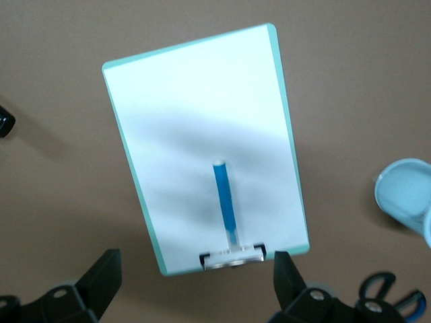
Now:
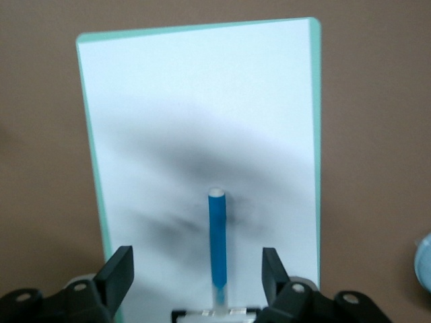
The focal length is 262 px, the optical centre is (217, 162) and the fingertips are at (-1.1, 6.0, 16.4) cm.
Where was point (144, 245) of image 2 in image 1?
[173, 212]
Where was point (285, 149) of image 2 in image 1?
[264, 126]
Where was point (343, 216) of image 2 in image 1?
[315, 167]
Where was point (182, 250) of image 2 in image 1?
[201, 210]
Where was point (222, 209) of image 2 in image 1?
[225, 174]
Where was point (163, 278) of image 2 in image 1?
[190, 233]
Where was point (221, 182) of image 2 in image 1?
[222, 155]
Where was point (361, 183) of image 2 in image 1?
[325, 140]
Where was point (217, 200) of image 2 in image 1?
[219, 168]
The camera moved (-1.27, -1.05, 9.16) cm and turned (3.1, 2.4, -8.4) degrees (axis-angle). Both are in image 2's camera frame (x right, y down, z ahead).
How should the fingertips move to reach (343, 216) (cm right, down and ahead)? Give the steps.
Same point in image 1: (315, 167)
Lens distortion: small
Corrected for the turn = (315, 167) rotated by (-3.1, -2.4, 8.4) degrees = (300, 194)
Disparity in x = 300 − 343 = -43 px
Pixels from centre = 300 − 217 = 83 px
Depth = (focal length × move right − pixels from centre × move ahead) / disparity = (262 × (-1.27) − 83 × 9.16) / (-43) = (-332.74 − 760.28) / (-43) = -1093.02 / (-43) = 25.4 cm
Right of the camera ≈ 12.4 cm
Down from the camera ≈ 5.2 cm
From the fingertips = (right, down, depth) − fingertips = (12.4, 5.2, 25.4) − (-1.1, 6.0, 16.4) = (13.5, -0.8, 9.0) cm
Between the fingers? no
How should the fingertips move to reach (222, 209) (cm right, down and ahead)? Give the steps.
Same point in image 1: (225, 174)
Lens distortion: small
Corrected for the turn = (225, 174) rotated by (-3.1, -2.4, 8.4) degrees = (211, 188)
Disparity in y = 188 − 209 = -21 px
Pixels from centre = 188 − 162 = 26 px
Depth = (focal length × move down − pixels from centre × move ahead) / disparity = (262 × (-1.05) − 26 × 9.16) / (-21) = (-275.1 − 238.16) / (-21) = -513.26 / (-21) = 24.4 cm
Right of the camera = (x − centre x) × depth / focal length = (222 − 217) × 24.4 / 262 = 0.5 cm
Down from the camera = (y − centre y) × depth / focal length = (209 − 162) × 24.4 / 262 = 4.4 cm
From the fingertips = (right, down, depth) − fingertips = (0.5, 4.4, 24.4) − (-1.1, 6.0, 16.4) = (1.6, -1.6, 8.0) cm
Between the fingers? no
